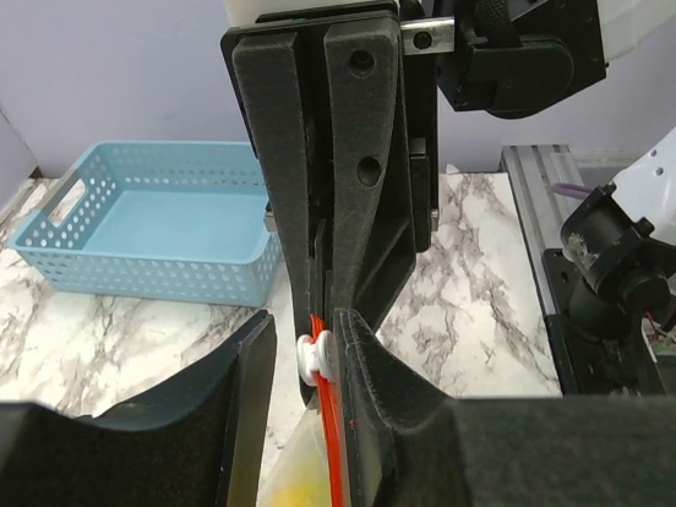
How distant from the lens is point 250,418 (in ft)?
0.33

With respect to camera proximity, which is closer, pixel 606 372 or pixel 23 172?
pixel 606 372

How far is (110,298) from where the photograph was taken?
0.56 metres

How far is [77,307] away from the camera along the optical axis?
1.810ft

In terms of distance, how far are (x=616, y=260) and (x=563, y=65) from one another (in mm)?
207

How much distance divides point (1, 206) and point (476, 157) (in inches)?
28.34

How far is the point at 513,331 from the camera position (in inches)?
19.25

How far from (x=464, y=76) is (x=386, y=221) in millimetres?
91

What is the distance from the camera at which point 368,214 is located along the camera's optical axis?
157mm

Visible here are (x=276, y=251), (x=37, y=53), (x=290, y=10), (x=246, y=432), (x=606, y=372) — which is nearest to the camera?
(x=246, y=432)

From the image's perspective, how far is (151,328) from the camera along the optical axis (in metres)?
0.52

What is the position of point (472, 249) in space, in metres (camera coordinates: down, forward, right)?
(-0.005, 0.572, 0.159)

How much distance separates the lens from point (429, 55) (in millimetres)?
170

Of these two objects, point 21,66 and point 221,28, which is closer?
point 221,28

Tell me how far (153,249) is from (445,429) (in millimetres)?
627

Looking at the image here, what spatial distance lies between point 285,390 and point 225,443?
39.5 cm

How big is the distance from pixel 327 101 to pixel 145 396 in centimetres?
11.0

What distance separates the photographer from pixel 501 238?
0.58 metres

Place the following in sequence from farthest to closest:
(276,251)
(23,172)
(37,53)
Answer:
(23,172) > (37,53) > (276,251)

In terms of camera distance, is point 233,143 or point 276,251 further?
point 233,143

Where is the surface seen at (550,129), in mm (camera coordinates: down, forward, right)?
(-172, 672, 295)

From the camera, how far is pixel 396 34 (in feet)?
0.47

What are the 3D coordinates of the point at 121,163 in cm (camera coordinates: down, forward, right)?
(-12.7, 66.7, -30.5)
